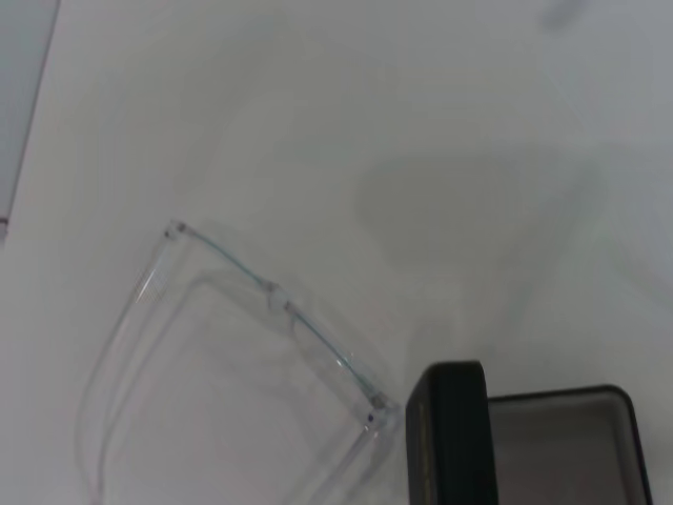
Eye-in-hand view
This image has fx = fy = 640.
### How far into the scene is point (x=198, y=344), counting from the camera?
Maybe 33.6 centimeters.

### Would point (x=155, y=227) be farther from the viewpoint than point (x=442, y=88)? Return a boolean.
True

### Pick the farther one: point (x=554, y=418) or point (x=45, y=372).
My answer is point (x=45, y=372).

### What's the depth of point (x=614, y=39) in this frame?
Depth: 30.0 centimeters.

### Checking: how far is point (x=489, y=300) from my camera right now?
27.9 centimeters, roughly.

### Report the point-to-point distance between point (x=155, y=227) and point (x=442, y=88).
About 18.3 centimeters, straight-line.

